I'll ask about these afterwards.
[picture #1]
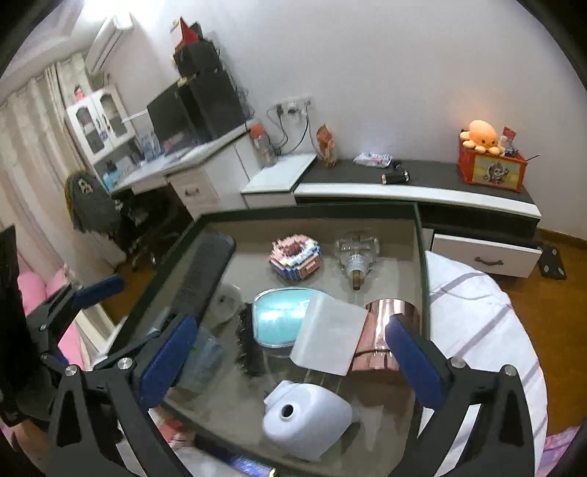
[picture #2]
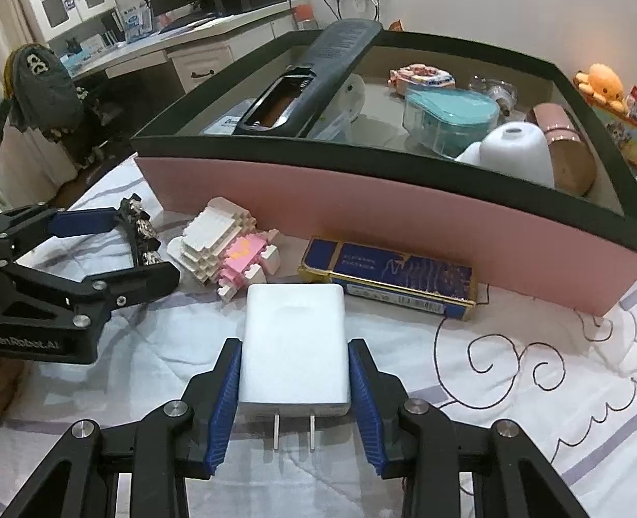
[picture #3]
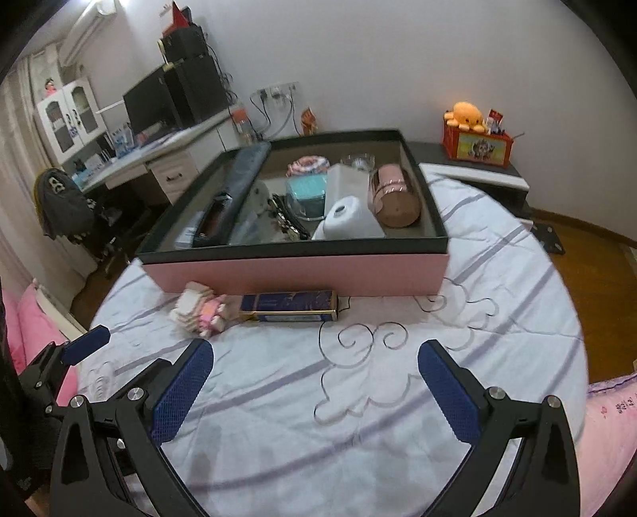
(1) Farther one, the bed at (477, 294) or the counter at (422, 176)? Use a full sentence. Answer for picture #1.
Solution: Checking the bed at (477, 294) against the counter at (422, 176), the farther from the camera turns out to be the counter.
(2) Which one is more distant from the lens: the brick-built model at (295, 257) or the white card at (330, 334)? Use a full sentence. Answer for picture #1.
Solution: Ranking the brick-built model at (295, 257) and the white card at (330, 334) by depth, the farther comes out as the brick-built model.
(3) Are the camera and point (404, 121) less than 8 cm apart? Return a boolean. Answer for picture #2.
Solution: false
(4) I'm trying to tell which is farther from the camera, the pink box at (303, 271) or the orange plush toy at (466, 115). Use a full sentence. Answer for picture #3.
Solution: Of the pink box at (303, 271) and the orange plush toy at (466, 115), the camera is farther from the orange plush toy.
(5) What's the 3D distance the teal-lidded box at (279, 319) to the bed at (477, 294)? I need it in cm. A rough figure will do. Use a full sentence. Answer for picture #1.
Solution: Between the teal-lidded box at (279, 319) and the bed at (477, 294), the distance is 19 cm.
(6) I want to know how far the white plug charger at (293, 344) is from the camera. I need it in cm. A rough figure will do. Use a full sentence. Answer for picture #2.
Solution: The distance between the lens and the white plug charger at (293, 344) is 11 cm.
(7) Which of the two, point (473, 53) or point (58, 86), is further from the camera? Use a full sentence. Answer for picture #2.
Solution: When point (473, 53) and point (58, 86) are compared by camera distance, the farther is point (58, 86).
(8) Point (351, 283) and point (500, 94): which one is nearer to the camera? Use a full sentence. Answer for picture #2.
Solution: Of point (351, 283) and point (500, 94), nearest the camera position is point (351, 283).
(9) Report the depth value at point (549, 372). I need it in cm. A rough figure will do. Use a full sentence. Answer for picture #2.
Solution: From where the picture was taken, point (549, 372) is about 10 cm away.
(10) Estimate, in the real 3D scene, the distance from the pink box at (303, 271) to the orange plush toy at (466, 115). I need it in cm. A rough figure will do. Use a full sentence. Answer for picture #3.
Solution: The estimated distance from the orange plush toy at (466, 115) to the pink box at (303, 271) is 111 cm.
